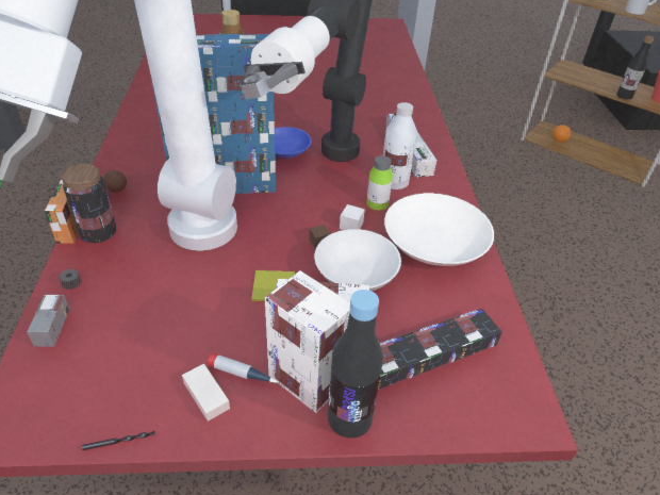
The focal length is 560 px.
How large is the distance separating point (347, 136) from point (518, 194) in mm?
1219

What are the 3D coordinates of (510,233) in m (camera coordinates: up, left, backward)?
(0.050, -0.645, -1.988)

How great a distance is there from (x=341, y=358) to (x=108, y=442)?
31.9cm

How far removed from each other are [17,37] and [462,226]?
2.505 ft

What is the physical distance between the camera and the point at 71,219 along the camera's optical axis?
96.0 centimetres

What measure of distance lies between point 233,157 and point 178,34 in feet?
1.083

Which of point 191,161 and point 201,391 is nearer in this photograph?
point 201,391

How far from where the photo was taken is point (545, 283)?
1807mm

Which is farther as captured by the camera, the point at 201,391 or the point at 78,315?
the point at 78,315

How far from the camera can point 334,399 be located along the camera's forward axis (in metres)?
0.681

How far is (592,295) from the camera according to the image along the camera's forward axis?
1.777 meters

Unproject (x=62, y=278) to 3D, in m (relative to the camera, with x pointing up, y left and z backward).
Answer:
(-0.049, 0.423, -0.881)

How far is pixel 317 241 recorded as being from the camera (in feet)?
3.188

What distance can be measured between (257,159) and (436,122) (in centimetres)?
50.8

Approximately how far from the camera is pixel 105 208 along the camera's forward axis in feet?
3.084

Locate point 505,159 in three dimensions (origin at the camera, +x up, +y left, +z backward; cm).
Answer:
(37.4, -74.1, -235.2)

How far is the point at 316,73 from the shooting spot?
1506 millimetres

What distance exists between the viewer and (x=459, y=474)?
4.328ft

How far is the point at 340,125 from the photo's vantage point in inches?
45.27

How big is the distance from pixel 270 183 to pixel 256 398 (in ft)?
1.534
